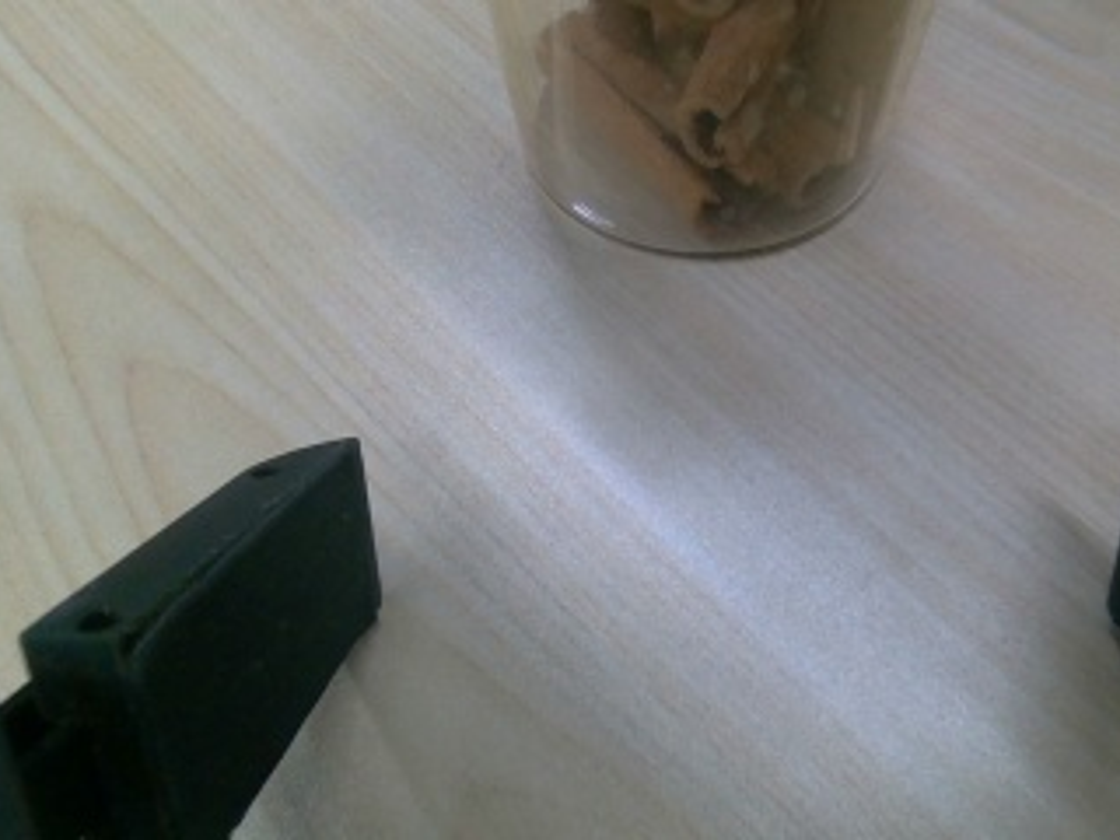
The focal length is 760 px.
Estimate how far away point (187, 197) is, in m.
0.127
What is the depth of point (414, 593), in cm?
9.7
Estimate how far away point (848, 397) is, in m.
0.110
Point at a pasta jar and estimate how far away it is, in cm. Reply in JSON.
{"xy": [705, 106], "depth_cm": 9.9}
